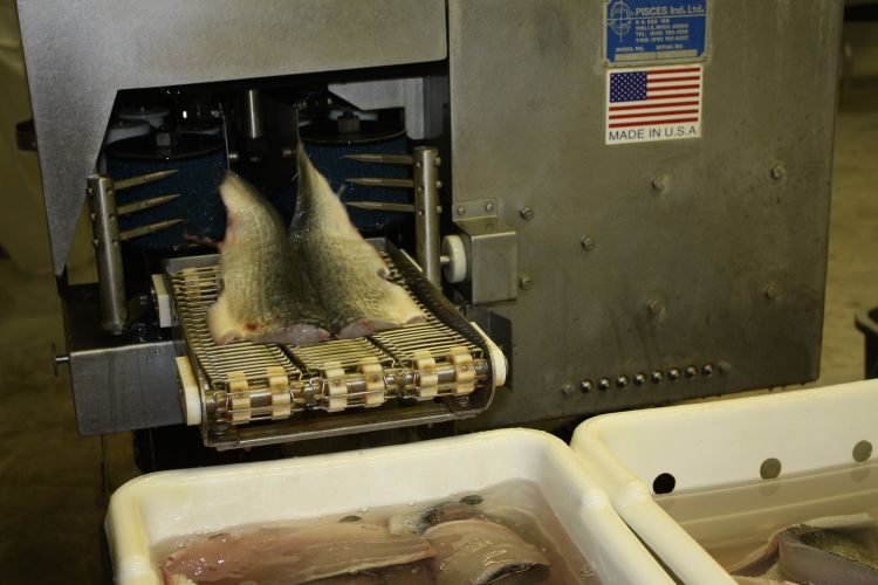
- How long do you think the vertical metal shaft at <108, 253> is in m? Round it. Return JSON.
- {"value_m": 0.2}
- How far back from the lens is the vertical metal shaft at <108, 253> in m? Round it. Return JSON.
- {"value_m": 2.0}
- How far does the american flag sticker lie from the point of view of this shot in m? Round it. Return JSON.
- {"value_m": 2.2}
